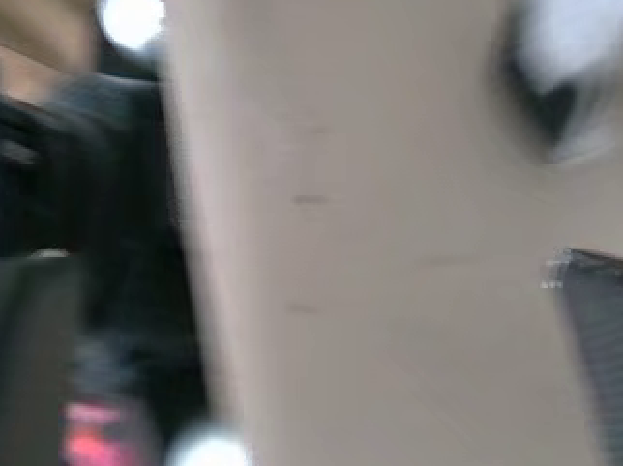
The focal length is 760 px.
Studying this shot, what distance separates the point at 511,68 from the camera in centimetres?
12.3

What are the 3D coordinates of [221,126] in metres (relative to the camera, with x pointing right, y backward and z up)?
(-0.018, -0.152, 0.022)

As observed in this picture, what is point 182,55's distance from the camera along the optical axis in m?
0.16

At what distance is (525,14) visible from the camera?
124 millimetres

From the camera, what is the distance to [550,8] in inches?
4.74

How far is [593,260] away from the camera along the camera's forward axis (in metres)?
0.10

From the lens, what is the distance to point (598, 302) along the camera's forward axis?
9.2 cm

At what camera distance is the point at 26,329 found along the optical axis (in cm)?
7.2

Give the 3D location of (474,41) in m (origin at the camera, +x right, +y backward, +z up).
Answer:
(0.027, -0.129, 0.032)

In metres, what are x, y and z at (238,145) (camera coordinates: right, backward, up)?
(-0.015, -0.148, 0.017)

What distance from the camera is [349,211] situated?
133 mm

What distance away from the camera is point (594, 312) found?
93 mm
